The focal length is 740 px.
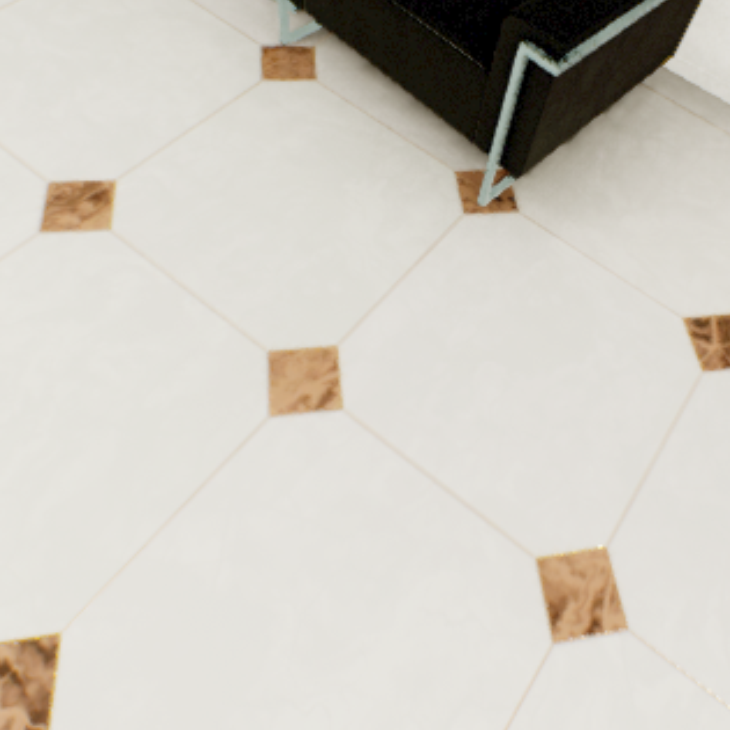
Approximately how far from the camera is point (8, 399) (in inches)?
68.2

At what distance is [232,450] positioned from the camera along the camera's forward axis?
1697 mm

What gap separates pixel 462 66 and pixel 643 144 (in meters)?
0.76

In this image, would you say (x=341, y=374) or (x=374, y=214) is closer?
(x=341, y=374)

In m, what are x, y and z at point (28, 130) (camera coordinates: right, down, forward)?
(-0.88, -0.64, 2.05)

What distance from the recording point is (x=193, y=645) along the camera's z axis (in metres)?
1.54

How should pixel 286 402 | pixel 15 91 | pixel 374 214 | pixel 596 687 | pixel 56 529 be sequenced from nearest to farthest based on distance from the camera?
1. pixel 596 687
2. pixel 56 529
3. pixel 286 402
4. pixel 374 214
5. pixel 15 91

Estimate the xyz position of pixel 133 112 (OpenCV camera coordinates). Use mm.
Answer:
(-639, -719, 2099)

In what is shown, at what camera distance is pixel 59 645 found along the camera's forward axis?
154 cm

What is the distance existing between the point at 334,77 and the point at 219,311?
2.84ft

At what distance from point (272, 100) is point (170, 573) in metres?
1.29

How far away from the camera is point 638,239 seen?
77.9 inches

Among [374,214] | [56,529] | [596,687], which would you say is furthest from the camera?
[374,214]

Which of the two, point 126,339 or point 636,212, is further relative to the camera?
point 636,212

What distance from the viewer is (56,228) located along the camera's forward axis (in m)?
1.92

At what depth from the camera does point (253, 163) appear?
2039 millimetres

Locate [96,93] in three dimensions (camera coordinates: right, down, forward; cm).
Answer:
(-75, -78, 212)

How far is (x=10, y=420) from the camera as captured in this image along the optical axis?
171 cm

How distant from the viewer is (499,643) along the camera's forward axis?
5.07 feet

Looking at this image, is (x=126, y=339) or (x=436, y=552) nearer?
(x=436, y=552)

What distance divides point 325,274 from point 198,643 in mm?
834

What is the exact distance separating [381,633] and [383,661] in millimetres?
47

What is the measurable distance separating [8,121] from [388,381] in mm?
1256
